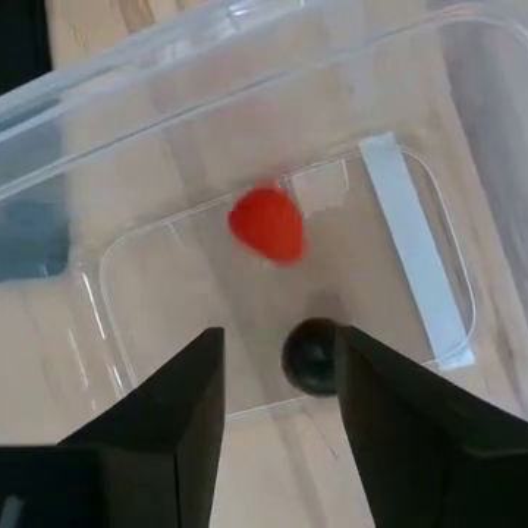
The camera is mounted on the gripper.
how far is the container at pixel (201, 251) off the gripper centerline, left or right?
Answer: left by 25 millimetres
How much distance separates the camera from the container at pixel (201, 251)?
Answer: roughly 178 millimetres
